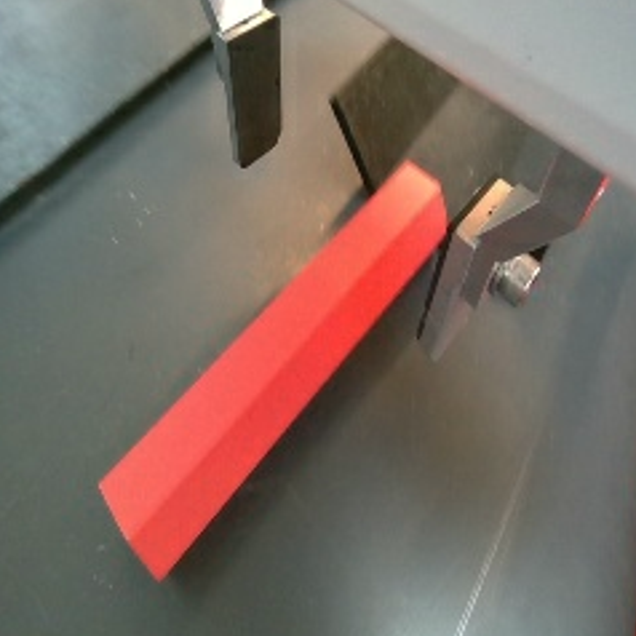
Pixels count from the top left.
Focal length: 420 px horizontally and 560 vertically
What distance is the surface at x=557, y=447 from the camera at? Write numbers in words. Sixteen centimetres.
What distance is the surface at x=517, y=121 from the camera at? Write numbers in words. Twenty-three centimetres.
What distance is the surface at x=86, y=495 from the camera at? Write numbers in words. Fifteen centimetres.
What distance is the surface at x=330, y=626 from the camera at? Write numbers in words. Thirteen centimetres.
